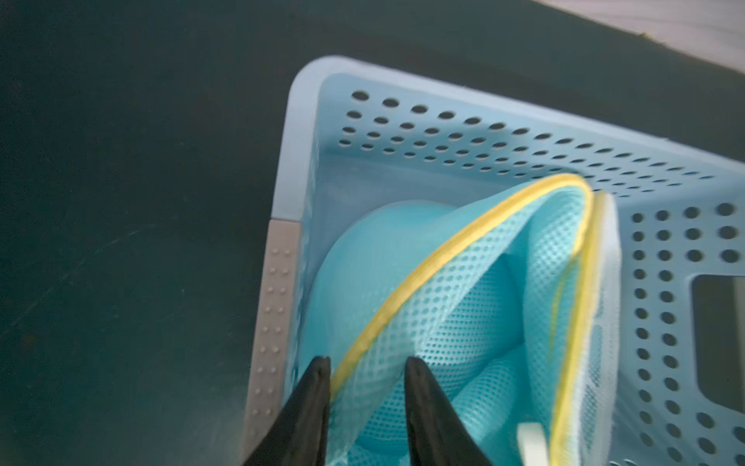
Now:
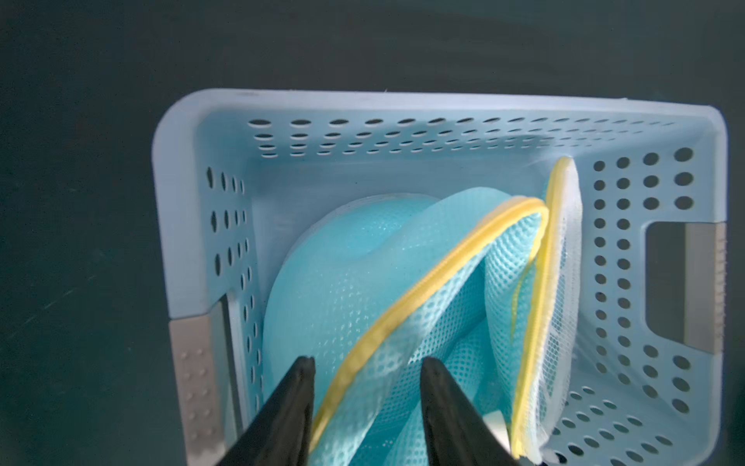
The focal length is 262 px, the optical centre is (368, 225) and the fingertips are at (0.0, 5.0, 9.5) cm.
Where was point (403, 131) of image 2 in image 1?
[465, 135]
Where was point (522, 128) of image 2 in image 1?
[567, 155]
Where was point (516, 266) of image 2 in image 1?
[558, 261]
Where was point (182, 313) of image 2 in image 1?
[282, 216]
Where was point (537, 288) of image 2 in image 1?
[580, 286]
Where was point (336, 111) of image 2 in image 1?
[424, 93]
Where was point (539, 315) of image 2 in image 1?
[582, 313]
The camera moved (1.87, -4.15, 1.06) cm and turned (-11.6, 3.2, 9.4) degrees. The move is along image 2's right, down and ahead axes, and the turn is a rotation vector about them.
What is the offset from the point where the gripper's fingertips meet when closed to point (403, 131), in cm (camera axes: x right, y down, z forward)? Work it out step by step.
Same point in image 1: (465, 135)
Lens distortion: small
With the camera's turn undone = (465, 135) rotated by (11.6, -3.2, -9.4) degrees = (436, 57)
Shift in y = 57 - 131 = -74 px
Pixels from centre = 57 - 225 = -168 px
Depth = (focal length * move down - pixels from centre * move ahead) / shift = (262 * (-4.15) - (-168) * 1.06) / (-74) = (-1087.3 - (-178.08)) / (-74) = -909.22 / (-74) = 12.3 cm
Right of the camera ~ 1.7 cm
Down from the camera ~ -4.1 cm
Offset = (right, down, depth) - fingertips = (1.7, -4.1, 12.3) - (0.0, 5.0, 9.5) = (1.7, -9.1, 2.8) cm
Between the fingers? no
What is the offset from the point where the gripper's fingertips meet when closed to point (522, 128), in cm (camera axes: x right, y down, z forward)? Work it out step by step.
Same point in image 1: (567, 155)
Lens distortion: small
With the camera's turn undone = (567, 155) rotated by (11.6, -3.2, -9.4) degrees = (543, 65)
Shift in y = 65 - 128 = -63 px
Pixels from centre = 65 - 225 = -160 px
Depth = (focal length * move down - pixels from centre * move ahead) / shift = (262 * (-4.15) - (-160) * 1.06) / (-63) = (-1087.3 - (-169.6)) / (-63) = -917.7 / (-63) = 14.6 cm
Right of the camera ~ 8.6 cm
Down from the camera ~ -5.1 cm
Offset = (right, down, depth) - fingertips = (8.6, -5.1, 14.6) - (0.0, 5.0, 9.5) = (8.6, -10.1, 5.1) cm
Between the fingers? no
